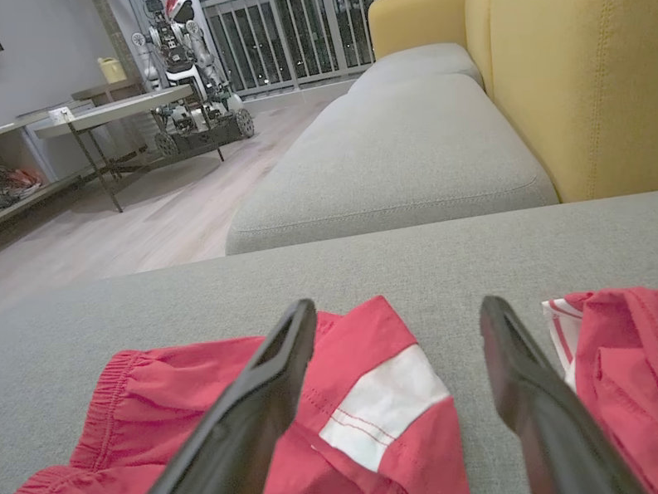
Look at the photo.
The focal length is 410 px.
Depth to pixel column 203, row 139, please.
approximately 310.7 centimetres
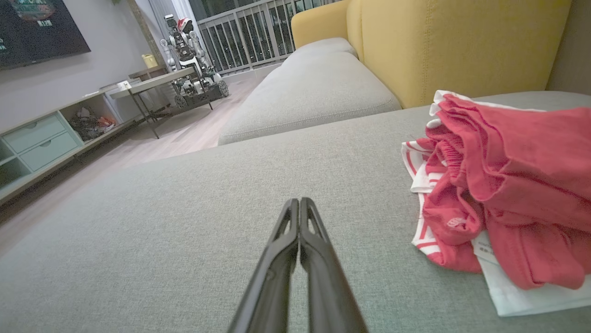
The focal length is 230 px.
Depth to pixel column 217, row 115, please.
approximately 240.2 centimetres
